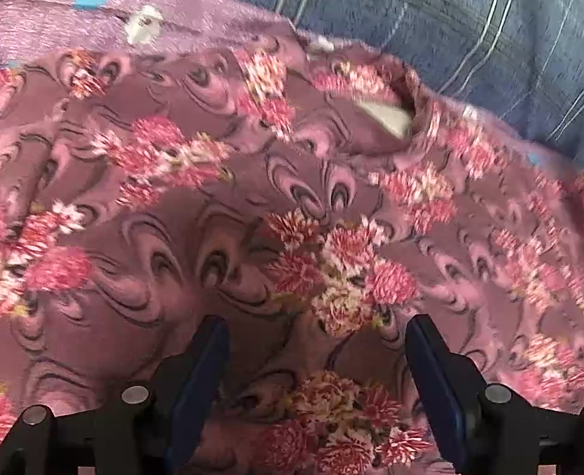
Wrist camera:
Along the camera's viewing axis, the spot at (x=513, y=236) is 22.0 centimetres out.
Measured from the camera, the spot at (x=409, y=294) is 17.1 centimetres away.
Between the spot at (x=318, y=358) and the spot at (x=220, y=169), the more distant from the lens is the spot at (x=220, y=169).
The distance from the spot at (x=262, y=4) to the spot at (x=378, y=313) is 19.2 centimetres.
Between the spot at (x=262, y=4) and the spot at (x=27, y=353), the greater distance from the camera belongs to the spot at (x=262, y=4).
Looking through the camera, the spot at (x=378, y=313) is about 16.0 centimetres away.
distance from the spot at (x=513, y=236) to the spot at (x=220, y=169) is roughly 19.6 centimetres
